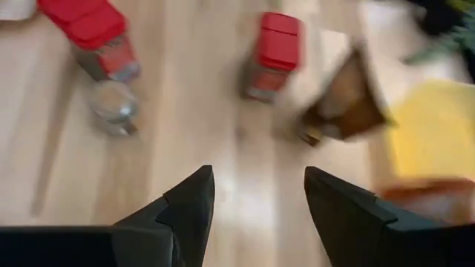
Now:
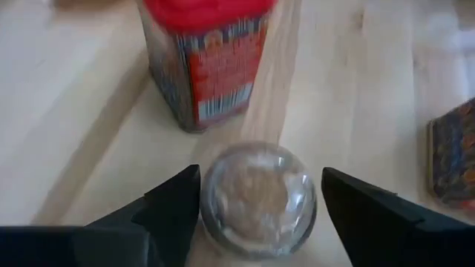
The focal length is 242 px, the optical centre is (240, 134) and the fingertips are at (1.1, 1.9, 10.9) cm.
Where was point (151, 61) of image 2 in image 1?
[77, 55]
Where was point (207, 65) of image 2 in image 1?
[107, 58]
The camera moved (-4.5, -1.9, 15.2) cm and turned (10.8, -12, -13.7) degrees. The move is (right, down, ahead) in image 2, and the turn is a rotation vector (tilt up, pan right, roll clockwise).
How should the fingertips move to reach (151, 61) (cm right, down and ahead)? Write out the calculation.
In image 1: (77, 55)
Lens distortion: small
Corrected for the turn = (77, 55) rotated by (-10.8, 12, 13.7) degrees = (162, 83)
Disparity in y = 83 - 61 = 22 px
Pixels from centre = 83 - 134 = -51 px
Depth = (focal length × move down - pixels from centre × move ahead) / disparity = (242 × (-1.9) - (-51) × 15.2) / 22 = (-459.8 - (-775.2)) / 22 = 315.4 / 22 = 14.3 cm
Right of the camera = (x - centre x) × depth / focal length = (151 - 240) × 14.3 / 242 = -5.3 cm
Down from the camera = (y - centre y) × depth / focal length = (61 - 134) × 14.3 / 242 = -4.3 cm
Offset = (right, down, depth) - fingertips = (-5.3, -4.3, 14.3) - (1.1, 1.9, 10.9) = (-6.4, -6.2, 3.4) cm
Between the fingers? no
